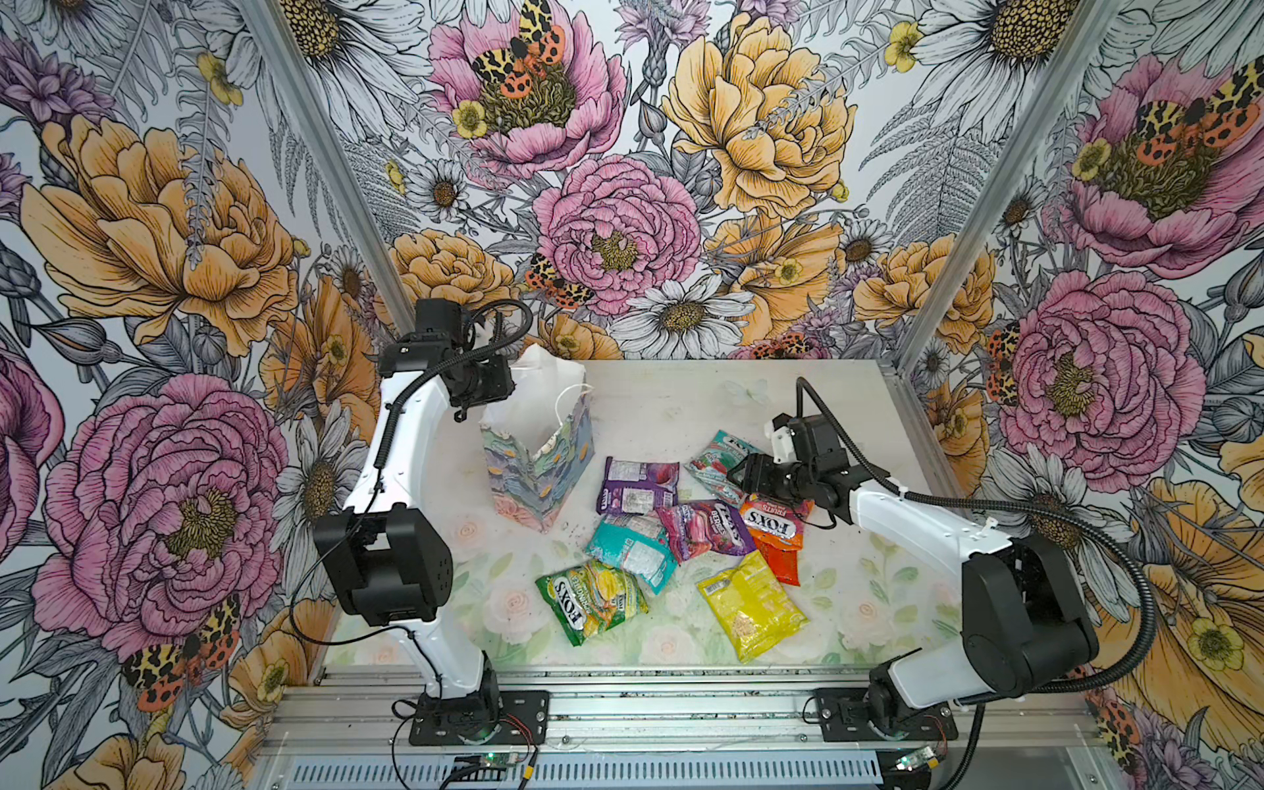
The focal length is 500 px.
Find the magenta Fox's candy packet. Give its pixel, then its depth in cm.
(688, 528), 91.8 cm
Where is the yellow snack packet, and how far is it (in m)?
(756, 609), 0.830 m
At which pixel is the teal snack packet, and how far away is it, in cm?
(636, 542), 89.5 cm
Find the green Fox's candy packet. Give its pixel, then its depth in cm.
(596, 597), 84.2 cm
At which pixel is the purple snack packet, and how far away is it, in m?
(630, 486), 0.982 m
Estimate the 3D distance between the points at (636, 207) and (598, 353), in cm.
39.5
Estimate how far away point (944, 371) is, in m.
1.13
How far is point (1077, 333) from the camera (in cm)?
78.1
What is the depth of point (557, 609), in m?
0.83
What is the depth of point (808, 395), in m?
0.68
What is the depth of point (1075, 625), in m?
0.46
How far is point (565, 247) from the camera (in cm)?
103.4
